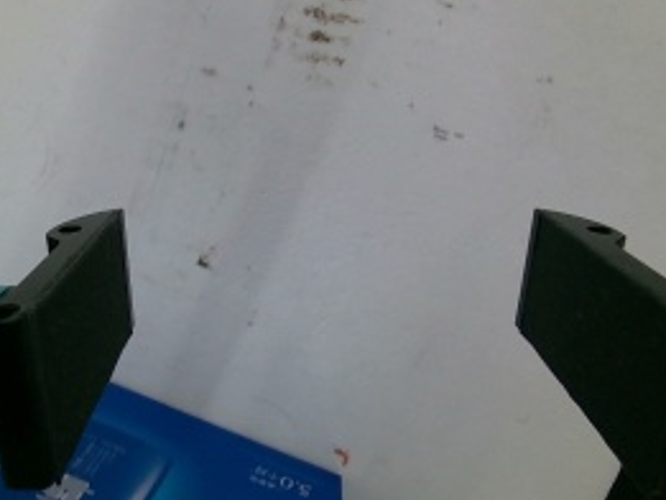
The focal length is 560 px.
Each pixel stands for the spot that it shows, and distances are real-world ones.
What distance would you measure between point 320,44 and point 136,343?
0.635 ft

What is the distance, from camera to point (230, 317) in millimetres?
308

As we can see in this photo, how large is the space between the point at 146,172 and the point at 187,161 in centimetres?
2.4

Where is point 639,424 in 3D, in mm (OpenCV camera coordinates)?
(42, 24, 81)

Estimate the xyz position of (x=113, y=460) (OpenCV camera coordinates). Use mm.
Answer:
(-104, 99, 255)

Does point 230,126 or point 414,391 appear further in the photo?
point 414,391

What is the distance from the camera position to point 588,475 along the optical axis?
32.6 centimetres

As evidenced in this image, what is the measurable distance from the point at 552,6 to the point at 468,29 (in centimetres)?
4.3

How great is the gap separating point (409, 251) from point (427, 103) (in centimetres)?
7.9

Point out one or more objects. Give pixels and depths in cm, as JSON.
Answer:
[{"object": "box", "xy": [156, 475], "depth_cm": 25.8}]

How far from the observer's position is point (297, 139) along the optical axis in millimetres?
294

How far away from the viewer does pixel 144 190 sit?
0.296m

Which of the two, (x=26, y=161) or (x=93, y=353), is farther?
(x=26, y=161)

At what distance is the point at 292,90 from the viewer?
0.290 m

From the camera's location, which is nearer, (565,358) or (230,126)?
(565,358)

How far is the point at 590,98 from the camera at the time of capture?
0.967 feet

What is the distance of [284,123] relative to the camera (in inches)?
11.52

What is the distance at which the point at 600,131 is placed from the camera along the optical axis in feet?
0.975
